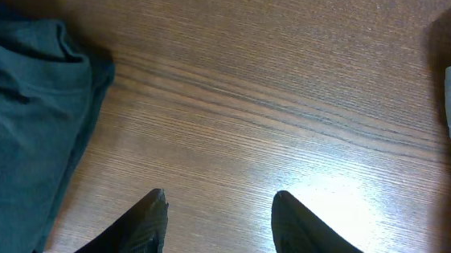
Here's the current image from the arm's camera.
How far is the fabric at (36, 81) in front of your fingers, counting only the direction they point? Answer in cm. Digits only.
13.0
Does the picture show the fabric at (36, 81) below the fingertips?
no
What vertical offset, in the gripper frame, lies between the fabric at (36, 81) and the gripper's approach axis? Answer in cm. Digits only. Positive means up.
0.2
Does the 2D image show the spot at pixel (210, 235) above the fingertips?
no
